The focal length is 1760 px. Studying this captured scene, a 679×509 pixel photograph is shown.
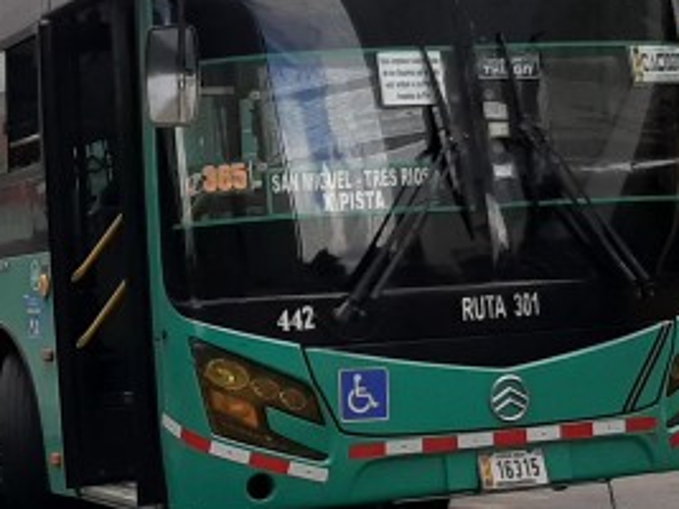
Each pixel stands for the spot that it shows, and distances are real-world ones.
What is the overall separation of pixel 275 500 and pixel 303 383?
502 millimetres

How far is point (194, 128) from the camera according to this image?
7.49 metres

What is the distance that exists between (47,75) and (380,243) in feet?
6.96

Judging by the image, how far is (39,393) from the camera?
9030mm

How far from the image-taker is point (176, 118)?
707 centimetres

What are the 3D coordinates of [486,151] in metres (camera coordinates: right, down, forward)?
(0.64, -0.45, 7.64)

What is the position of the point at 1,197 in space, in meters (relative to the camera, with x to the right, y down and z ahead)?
(-1.85, -0.31, 9.54)

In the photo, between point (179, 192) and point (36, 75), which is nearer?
point (179, 192)

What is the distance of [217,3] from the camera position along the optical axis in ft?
24.6

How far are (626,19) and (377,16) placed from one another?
4.01ft

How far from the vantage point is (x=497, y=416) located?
761 cm

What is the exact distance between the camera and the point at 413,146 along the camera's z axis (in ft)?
24.8

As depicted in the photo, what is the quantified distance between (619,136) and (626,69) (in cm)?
32

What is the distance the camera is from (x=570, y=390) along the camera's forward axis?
305 inches

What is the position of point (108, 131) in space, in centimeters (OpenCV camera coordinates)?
(-116, -62, 877)

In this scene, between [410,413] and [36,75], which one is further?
[36,75]

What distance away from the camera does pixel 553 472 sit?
304 inches

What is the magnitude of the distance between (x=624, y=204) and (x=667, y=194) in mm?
253

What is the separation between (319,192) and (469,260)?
2.38 ft

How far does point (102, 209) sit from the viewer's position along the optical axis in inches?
342

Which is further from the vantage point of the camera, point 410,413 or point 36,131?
point 36,131
